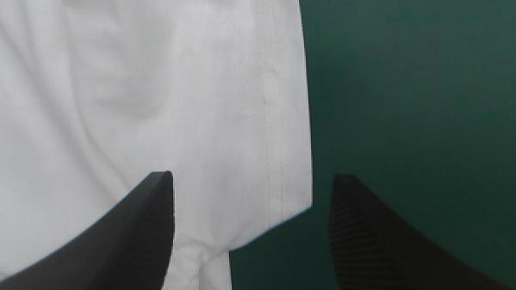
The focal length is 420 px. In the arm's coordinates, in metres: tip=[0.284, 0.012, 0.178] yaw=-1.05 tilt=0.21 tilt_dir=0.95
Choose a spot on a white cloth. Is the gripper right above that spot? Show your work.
White cloth: at (138, 43)
Spot straight below the gripper: (267, 122)
Offset right in the picture ≈ -0.066 m
Offset up in the picture ≈ 0.039 m
Picture right, in the arm's axes = (cos(yaw), sin(yaw)) = (cos(-1.05), sin(-1.05)) = (0.498, -0.867)
Picture up, in the arm's axes = (-sin(yaw), cos(yaw)) = (0.867, 0.498)
Move = offset right · picture right + offset up · picture up = -0.066 · (0.498, -0.867) + 0.039 · (0.867, 0.498) = (0.001, 0.077) m
Goal = tip + move = (0.284, 0.012) + (0.001, 0.077) = (0.285, 0.089) m
Distance to move = √(0.001² + 0.077²) = 0.077 m
Lined up (within 0.02 m)? 0.077 ≥ 0.02, so no
